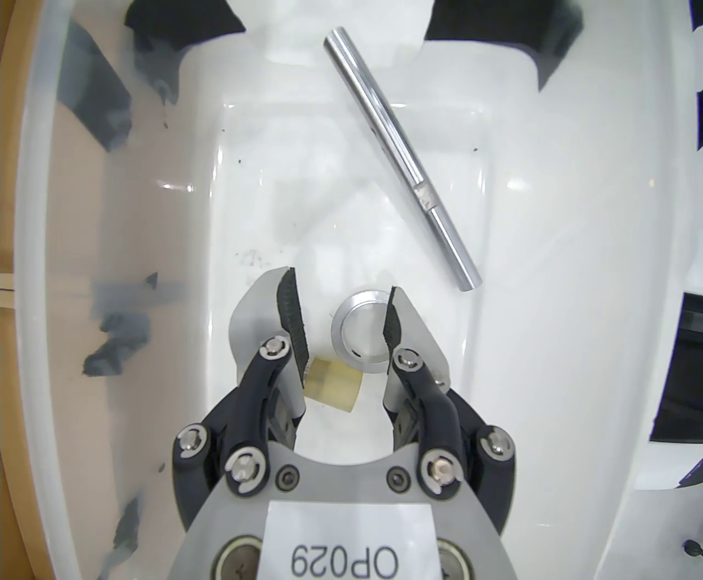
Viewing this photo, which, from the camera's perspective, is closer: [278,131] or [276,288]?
[276,288]

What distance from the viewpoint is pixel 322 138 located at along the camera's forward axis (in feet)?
0.53

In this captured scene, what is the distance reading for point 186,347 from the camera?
0.17 meters

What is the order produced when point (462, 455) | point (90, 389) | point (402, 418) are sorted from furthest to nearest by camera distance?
point (90, 389)
point (402, 418)
point (462, 455)

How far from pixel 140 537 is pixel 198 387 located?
0.09 m

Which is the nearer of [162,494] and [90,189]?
[90,189]

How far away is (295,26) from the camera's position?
15.7cm

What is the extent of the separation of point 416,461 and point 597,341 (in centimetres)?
17.7

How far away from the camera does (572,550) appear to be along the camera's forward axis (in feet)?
0.55

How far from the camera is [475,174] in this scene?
15.7 centimetres

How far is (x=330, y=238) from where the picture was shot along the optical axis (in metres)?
0.17

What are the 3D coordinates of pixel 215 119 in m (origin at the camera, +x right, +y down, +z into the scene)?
(-0.081, -0.113, 0.164)

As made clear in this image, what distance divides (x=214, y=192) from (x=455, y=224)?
15.5cm

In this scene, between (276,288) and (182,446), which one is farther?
(276,288)

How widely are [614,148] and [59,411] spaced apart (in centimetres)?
32.5

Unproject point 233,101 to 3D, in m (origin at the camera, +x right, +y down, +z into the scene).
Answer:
(-0.069, -0.125, 0.163)

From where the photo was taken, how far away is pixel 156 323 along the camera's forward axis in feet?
0.48

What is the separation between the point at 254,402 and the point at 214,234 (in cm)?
13.2

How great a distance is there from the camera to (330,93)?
0.16 m

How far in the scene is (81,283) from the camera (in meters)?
0.10

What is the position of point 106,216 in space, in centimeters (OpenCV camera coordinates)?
(-10.4, -3.5, 11.1)

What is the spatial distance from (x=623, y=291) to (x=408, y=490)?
199 millimetres

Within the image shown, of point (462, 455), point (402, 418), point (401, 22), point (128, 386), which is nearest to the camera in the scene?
point (462, 455)
